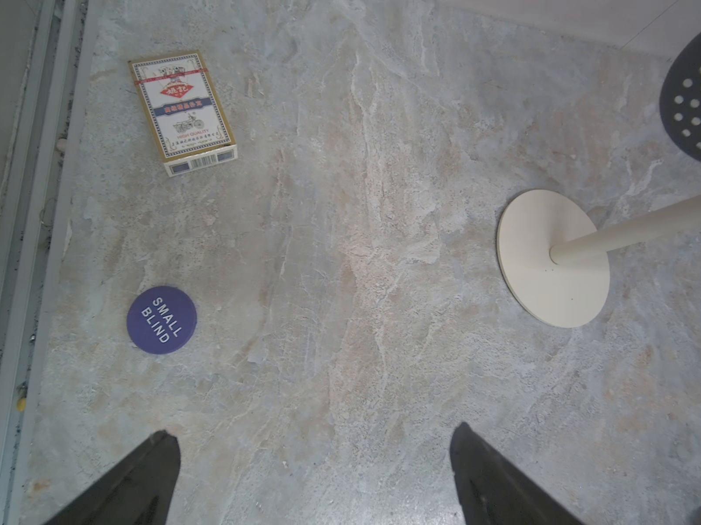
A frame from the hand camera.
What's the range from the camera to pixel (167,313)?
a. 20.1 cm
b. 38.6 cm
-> a
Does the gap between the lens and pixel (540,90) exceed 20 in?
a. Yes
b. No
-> b
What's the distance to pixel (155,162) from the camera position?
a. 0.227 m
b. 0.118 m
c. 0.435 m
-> a
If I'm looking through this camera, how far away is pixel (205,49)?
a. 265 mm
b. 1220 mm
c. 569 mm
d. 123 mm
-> a
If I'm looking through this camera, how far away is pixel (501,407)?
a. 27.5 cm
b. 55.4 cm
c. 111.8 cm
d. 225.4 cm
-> a
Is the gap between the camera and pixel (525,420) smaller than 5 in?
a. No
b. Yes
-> a
